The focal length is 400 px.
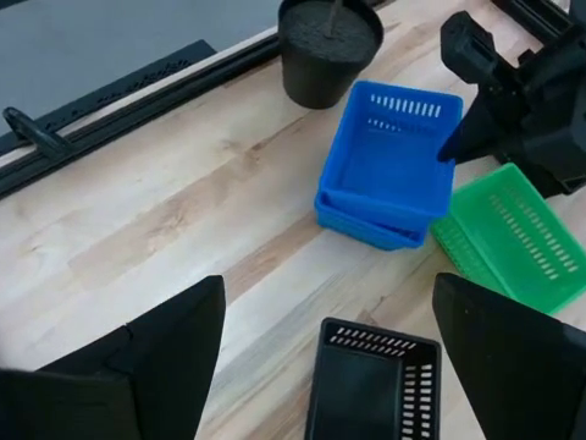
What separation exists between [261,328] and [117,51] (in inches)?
61.16

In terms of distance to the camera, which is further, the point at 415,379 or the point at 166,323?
the point at 415,379

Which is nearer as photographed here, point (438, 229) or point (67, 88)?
point (438, 229)

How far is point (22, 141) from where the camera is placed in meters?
0.41

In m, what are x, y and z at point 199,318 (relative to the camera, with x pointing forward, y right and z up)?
(0.084, -0.020, -0.021)

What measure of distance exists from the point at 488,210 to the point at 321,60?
271mm

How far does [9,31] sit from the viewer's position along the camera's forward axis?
1.52 metres

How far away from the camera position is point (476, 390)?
0.09 metres

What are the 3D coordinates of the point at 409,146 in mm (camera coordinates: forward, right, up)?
(480, 141, 90)

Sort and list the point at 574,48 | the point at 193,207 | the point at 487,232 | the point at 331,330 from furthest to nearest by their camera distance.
the point at 487,232 > the point at 193,207 > the point at 331,330 > the point at 574,48

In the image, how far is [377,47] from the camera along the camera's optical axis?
439mm

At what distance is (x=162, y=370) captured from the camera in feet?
0.22

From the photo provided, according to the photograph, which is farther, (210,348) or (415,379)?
(415,379)

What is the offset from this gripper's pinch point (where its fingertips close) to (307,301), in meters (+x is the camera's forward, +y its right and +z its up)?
(0.292, 0.004, -0.062)

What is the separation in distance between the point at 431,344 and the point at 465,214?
0.19 m

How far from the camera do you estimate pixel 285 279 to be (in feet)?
1.34

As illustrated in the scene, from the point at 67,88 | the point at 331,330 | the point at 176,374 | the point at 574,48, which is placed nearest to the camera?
the point at 176,374

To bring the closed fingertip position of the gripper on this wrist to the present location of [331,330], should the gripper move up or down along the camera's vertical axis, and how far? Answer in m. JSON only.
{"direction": "down", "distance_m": 0.080}

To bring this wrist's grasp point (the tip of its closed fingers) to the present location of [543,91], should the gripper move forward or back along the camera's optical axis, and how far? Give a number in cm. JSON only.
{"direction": "forward", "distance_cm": 17.7}

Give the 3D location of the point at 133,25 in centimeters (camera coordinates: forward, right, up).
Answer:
(163.2, -66.0, 80.6)

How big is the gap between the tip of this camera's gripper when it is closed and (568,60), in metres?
0.28

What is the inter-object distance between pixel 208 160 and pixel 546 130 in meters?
0.32

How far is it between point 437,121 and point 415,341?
246 millimetres

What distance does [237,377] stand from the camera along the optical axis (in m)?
0.36

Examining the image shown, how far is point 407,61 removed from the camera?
22.56 inches

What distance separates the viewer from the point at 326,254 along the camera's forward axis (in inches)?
16.78
